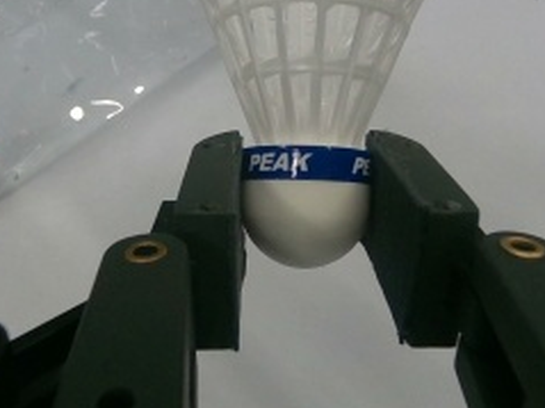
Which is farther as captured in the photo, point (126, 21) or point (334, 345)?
point (126, 21)

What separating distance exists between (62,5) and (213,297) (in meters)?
0.302

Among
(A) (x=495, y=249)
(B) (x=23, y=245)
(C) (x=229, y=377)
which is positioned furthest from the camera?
(B) (x=23, y=245)

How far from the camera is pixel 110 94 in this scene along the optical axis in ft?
0.888

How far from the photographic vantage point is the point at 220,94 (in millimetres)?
268

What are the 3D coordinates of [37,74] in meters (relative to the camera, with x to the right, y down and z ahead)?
(-0.136, -0.075, 0.282)

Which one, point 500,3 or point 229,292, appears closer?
point 229,292

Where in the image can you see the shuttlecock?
(311,83)

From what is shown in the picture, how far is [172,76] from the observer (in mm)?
276

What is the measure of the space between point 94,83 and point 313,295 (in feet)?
0.563

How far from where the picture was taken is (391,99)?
0.261 meters

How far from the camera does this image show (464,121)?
25.1 centimetres

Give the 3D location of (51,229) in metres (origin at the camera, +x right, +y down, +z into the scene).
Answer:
(-0.104, 0.012, 0.232)

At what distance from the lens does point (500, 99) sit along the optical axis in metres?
0.258

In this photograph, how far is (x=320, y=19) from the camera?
0.084 metres

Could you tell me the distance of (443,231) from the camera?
2.88 inches

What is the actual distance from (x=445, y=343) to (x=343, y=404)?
121mm

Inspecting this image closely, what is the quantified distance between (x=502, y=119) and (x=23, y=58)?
27.2cm
